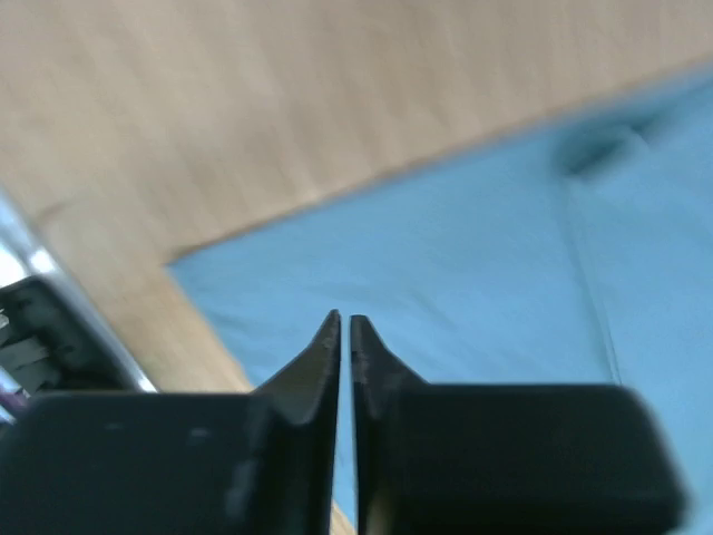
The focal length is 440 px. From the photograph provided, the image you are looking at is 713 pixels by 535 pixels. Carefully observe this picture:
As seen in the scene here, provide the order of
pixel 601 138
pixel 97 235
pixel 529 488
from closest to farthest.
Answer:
pixel 529 488, pixel 601 138, pixel 97 235

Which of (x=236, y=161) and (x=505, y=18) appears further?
(x=236, y=161)

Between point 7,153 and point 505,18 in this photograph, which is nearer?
point 505,18

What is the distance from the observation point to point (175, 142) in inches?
9.18

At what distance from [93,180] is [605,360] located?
1.143ft

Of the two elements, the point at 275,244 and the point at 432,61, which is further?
the point at 275,244

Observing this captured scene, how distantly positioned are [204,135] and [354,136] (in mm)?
80

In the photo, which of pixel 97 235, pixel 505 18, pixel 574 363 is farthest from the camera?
pixel 574 363

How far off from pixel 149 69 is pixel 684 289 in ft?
1.11

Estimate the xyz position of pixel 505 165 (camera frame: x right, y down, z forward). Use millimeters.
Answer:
(81, -57, 239)

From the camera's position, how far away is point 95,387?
0.30 meters

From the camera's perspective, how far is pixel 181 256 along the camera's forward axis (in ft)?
0.87

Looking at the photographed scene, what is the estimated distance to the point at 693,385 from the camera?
31.7cm

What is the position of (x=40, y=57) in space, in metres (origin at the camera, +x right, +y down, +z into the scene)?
(-0.156, -0.105, 0.213)

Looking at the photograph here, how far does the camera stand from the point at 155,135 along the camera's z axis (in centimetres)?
23.1

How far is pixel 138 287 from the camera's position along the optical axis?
0.908ft

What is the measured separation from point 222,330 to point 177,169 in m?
0.11

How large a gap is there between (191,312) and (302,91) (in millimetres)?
158

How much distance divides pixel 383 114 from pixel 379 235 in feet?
0.23

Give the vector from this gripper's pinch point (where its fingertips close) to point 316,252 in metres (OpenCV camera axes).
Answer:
(-0.021, -0.029, 0.115)

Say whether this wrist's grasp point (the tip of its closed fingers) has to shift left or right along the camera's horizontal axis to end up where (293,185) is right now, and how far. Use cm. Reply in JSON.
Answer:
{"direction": "left", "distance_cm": 3.3}

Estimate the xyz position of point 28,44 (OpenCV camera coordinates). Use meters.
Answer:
(-0.160, -0.110, 0.210)

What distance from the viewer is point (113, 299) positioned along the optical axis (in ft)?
0.92

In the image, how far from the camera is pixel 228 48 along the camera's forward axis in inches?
8.33

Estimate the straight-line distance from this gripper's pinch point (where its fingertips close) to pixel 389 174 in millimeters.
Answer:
120

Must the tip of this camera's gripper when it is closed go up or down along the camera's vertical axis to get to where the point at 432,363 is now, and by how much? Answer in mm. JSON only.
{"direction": "down", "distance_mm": 47}

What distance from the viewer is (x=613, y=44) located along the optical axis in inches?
8.36
